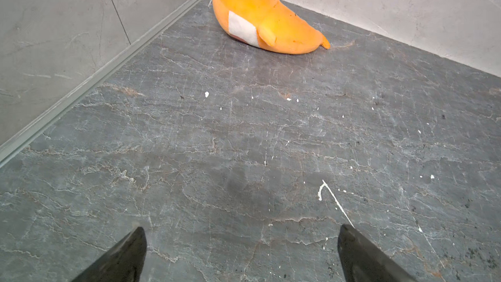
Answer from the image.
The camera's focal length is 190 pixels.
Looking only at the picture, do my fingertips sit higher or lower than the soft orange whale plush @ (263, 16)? lower
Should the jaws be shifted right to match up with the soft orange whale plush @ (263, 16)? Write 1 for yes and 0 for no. 1
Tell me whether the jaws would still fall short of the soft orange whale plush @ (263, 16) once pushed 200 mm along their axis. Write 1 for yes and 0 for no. 1
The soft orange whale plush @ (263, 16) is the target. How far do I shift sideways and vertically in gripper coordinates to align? right: 33 mm / up: 102 mm
